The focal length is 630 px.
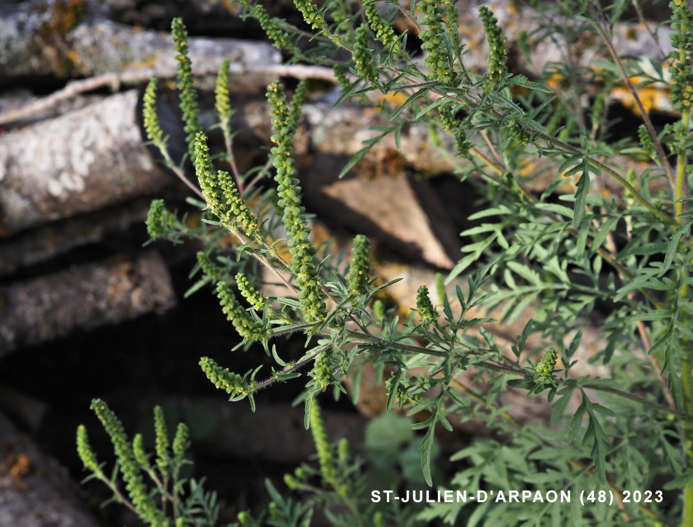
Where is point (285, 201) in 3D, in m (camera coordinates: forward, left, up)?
(1.44, 0.14, 0.14)

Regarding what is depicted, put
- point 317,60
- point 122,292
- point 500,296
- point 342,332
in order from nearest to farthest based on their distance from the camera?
point 342,332 < point 317,60 < point 500,296 < point 122,292

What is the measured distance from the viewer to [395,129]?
235 centimetres

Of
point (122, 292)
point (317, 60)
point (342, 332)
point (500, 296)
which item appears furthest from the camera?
point (122, 292)

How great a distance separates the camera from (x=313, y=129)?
4039 millimetres

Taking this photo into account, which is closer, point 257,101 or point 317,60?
point 317,60

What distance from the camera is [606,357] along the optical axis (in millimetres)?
2203

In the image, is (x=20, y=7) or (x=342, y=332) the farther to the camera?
(x=20, y=7)

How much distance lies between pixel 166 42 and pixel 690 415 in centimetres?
378

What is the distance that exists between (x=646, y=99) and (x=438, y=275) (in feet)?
7.16

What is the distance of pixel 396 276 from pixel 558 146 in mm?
2237

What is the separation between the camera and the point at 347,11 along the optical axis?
2.33 m

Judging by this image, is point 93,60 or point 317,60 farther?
point 93,60

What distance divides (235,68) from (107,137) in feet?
3.07

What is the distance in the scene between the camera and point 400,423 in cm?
412

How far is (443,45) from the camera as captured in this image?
1.59 meters

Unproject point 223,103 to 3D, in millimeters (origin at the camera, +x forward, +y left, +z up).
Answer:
(2207, 433, 564)

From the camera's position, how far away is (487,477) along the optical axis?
274 centimetres

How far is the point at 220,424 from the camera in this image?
4617 mm

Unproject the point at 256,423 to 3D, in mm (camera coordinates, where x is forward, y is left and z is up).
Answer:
(4621, 663, -1184)

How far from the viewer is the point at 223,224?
1449 mm

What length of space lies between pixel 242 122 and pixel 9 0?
8.88ft

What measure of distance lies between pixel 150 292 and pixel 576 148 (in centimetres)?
298
